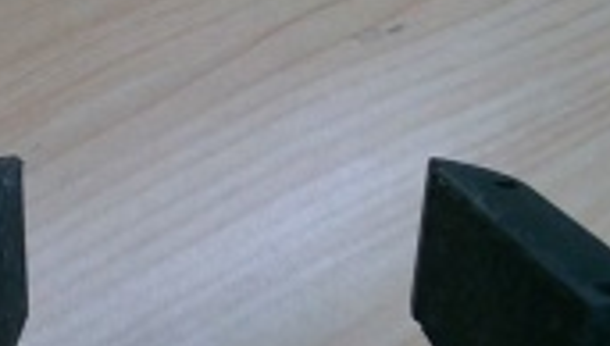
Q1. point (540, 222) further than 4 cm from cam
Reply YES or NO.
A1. YES

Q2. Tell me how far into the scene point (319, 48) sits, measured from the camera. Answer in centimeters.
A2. 24.5 cm

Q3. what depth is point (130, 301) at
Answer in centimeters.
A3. 18.2 cm

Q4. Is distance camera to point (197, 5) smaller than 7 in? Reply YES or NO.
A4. NO

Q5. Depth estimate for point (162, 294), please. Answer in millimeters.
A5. 185 mm

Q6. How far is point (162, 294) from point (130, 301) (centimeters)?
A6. 0.8 cm

